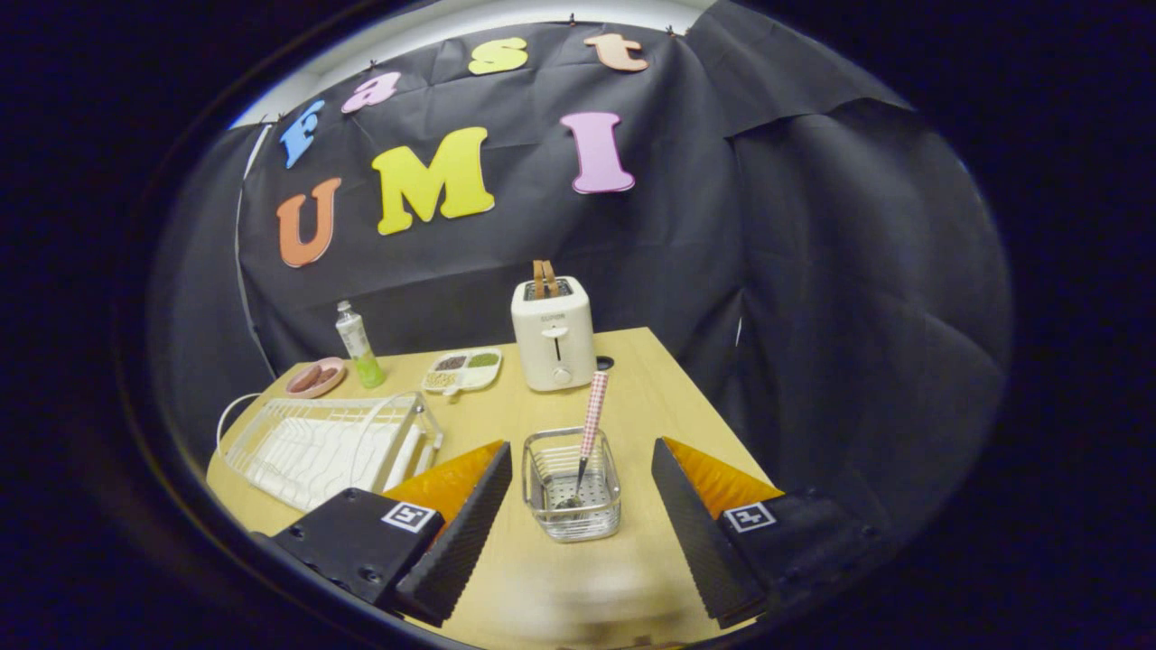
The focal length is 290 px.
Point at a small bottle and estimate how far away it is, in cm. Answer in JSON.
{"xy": [350, 328], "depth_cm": 45.2}
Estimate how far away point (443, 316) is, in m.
0.73
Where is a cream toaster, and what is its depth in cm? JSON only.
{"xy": [552, 319], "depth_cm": 42.2}
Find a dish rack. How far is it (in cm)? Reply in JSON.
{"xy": [367, 445], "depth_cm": 31.8}
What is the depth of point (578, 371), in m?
0.46
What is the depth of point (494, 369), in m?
0.53
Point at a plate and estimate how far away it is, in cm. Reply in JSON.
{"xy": [447, 366], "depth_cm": 55.8}
